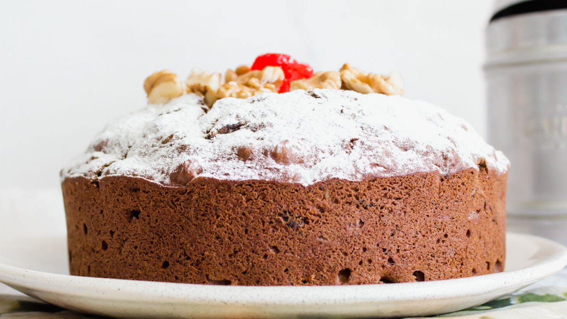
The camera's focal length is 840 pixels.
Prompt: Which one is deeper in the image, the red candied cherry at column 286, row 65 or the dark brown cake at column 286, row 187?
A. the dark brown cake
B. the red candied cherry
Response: B

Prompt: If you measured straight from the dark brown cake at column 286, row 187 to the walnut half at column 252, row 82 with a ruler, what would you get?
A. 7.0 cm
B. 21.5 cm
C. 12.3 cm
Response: A

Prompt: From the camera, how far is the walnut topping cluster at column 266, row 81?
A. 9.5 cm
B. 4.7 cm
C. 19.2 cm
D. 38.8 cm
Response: D

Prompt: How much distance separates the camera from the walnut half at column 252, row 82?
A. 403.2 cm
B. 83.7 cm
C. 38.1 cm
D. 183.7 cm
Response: C

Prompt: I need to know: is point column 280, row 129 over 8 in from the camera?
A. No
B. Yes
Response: B

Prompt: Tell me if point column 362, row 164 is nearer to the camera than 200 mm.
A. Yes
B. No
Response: B

